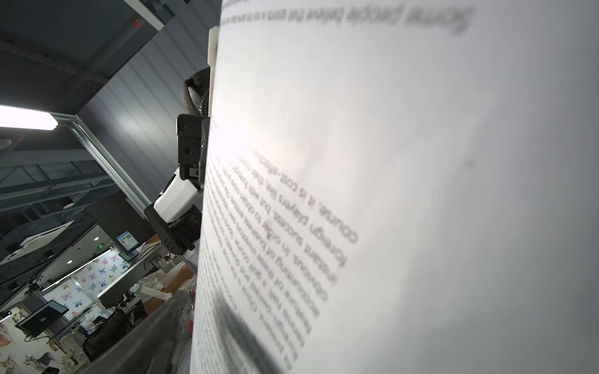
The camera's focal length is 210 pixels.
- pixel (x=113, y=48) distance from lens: 203.4 cm
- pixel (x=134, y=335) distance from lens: 6.7 cm
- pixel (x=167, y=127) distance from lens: 76.7 cm
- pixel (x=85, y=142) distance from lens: 74.7 cm
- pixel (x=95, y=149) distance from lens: 75.3 cm
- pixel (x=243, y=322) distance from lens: 8.6 cm
